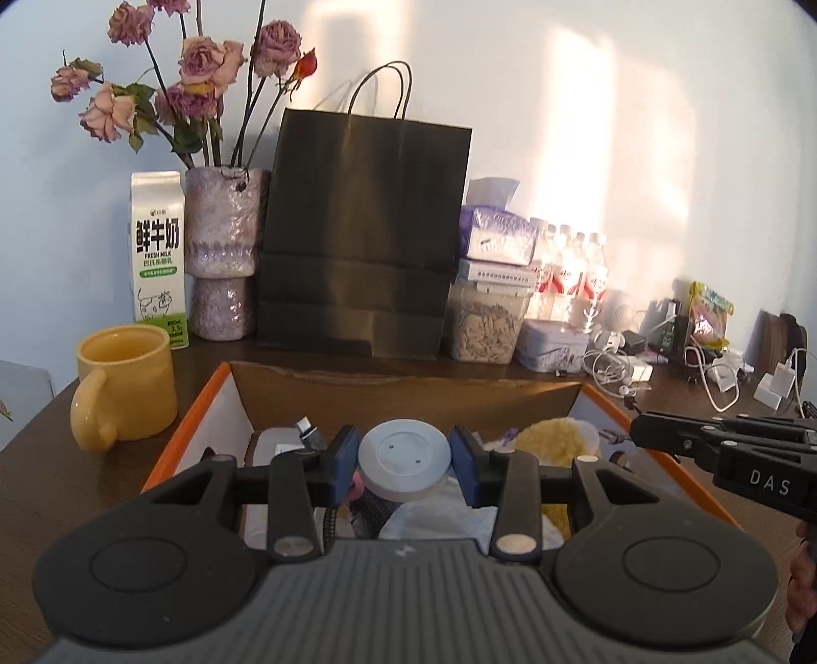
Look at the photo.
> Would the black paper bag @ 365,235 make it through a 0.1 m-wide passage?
no
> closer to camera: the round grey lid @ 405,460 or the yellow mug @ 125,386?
round grey lid
